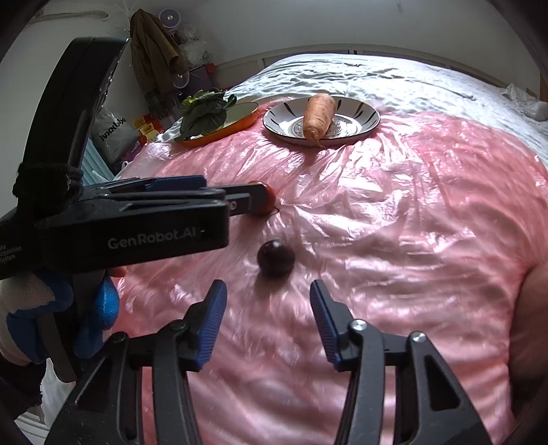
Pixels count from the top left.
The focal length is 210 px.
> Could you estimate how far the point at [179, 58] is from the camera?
The point at [179, 58] sits about 107.3 centimeters away.
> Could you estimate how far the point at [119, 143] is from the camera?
The point at [119, 143] sits about 106.7 centimeters away.
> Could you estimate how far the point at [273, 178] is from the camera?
The point at [273, 178] sits about 22.3 centimeters away.
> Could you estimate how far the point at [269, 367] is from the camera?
The point at [269, 367] sits about 11.0 centimeters away.
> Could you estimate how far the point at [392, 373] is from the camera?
The point at [392, 373] sits about 8.7 centimeters away.
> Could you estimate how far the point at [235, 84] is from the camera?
The point at [235, 84] sits about 172.6 centimeters away.
